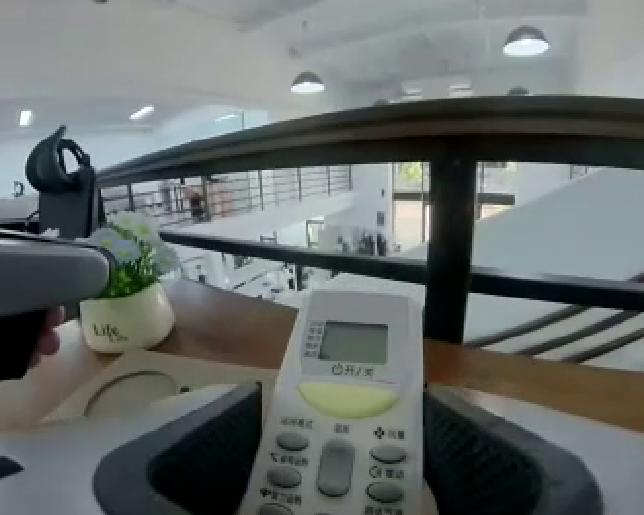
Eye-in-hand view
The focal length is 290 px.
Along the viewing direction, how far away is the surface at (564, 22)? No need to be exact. around 303 centimetres
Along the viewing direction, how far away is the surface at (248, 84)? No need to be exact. around 502 centimetres
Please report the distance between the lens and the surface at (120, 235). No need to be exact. around 32 centimetres
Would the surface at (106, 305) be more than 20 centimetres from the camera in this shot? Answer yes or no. yes
